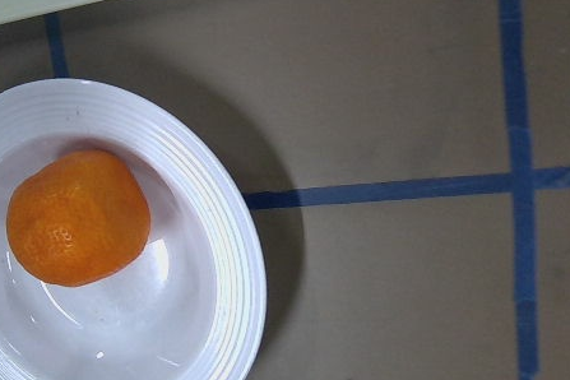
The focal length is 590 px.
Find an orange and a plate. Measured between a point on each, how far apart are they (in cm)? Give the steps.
Orange: at (78, 217), depth ≈ 29.6 cm
Plate: at (147, 348), depth ≈ 36.8 cm
Offset in the image plane ≈ 8.8 cm
Depth offset = 36.8 − 29.6 = 7.2 cm
Straight-line distance = √(offset in the image plane² + depth offset²) = √(8.8² + 7.2²) = 11.4 cm
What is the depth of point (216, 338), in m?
0.340
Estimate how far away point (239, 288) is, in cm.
32.5
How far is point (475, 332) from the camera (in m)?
0.312
